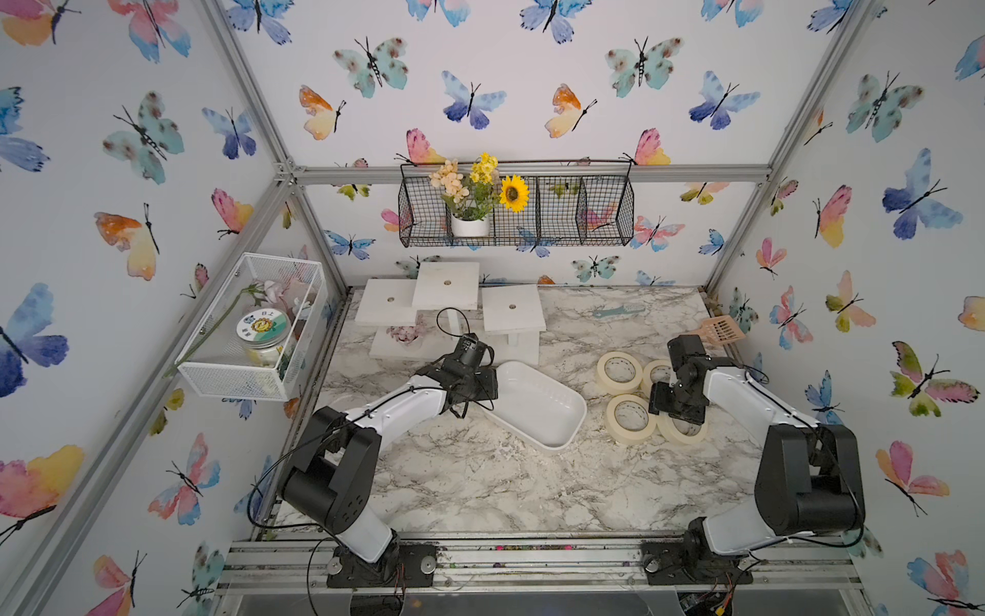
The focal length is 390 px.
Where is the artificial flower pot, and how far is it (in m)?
(473, 191), 0.880 m
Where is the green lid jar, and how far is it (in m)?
(261, 333), 0.654 m
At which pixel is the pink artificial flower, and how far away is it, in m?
(405, 333), 0.988 m
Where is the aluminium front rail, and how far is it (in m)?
(251, 564), 0.766 m
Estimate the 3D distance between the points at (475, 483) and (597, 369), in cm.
41.5
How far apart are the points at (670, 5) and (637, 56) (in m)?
0.090
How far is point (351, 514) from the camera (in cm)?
46.6
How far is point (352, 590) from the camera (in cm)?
72.7
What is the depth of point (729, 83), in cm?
82.6
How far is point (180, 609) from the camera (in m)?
0.652
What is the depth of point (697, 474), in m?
0.867
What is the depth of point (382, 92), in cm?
83.0
